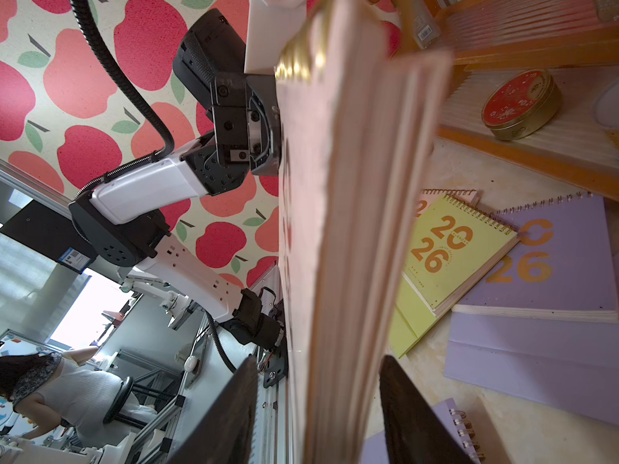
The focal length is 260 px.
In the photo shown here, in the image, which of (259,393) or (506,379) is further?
(259,393)

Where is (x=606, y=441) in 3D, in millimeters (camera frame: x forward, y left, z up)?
(201, -231, -152)

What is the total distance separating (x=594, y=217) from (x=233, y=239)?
0.827 meters

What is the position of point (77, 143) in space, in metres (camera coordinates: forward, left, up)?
(0.690, 0.606, 0.217)

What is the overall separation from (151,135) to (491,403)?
0.844 m

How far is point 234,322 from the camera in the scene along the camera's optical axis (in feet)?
1.720

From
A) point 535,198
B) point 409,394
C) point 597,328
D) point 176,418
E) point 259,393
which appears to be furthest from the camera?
point 176,418

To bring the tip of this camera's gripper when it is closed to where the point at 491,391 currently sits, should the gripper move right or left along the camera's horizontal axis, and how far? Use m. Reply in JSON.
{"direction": "right", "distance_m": 0.187}

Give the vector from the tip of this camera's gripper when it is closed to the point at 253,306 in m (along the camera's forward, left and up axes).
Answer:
(0.466, 0.121, -0.098)

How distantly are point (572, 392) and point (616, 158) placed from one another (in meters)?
0.256

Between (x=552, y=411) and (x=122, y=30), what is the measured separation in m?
0.917

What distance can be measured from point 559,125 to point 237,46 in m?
0.456

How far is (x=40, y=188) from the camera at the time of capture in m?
0.727

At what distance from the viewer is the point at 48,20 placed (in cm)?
55.7

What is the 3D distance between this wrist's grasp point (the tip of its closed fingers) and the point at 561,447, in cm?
26.8

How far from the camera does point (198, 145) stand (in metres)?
0.295

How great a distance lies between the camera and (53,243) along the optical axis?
85.1 cm

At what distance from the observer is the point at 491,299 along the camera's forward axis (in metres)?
0.306

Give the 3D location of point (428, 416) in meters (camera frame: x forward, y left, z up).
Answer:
(0.070, -0.032, -0.046)

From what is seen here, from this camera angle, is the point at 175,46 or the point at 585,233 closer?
the point at 585,233

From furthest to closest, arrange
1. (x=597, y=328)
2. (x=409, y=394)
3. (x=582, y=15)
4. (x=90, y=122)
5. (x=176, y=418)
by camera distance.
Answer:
(x=176, y=418) → (x=90, y=122) → (x=582, y=15) → (x=597, y=328) → (x=409, y=394)

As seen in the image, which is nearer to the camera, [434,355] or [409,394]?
[409,394]

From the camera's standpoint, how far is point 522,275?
11.62 inches

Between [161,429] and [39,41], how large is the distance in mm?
1036

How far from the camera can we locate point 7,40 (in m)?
0.571

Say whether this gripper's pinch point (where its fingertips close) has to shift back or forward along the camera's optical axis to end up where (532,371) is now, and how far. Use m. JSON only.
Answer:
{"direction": "forward", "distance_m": 0.154}

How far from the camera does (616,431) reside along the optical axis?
7.86 inches
